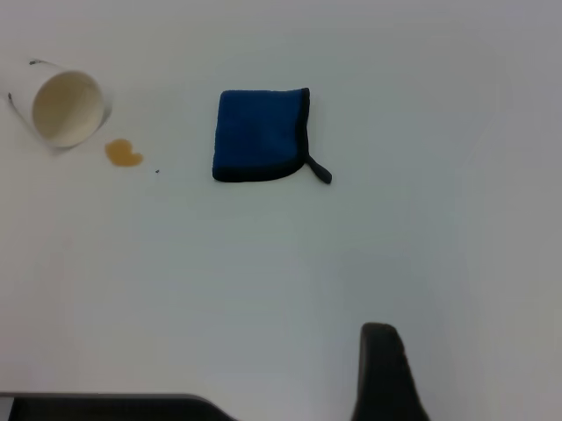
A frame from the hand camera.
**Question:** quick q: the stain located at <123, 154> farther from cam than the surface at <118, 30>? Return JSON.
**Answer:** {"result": false}

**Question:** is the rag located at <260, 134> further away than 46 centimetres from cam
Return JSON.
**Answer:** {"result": true}

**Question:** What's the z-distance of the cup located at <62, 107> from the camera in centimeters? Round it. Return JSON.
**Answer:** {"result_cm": 62}

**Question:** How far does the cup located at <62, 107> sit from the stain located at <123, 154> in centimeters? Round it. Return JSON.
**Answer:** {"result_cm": 9}

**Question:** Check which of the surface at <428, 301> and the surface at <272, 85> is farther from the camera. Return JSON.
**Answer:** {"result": "surface at <272, 85>"}

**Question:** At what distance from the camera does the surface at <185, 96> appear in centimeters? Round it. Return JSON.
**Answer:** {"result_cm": 66}

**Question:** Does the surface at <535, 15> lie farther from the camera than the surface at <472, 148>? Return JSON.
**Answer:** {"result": true}

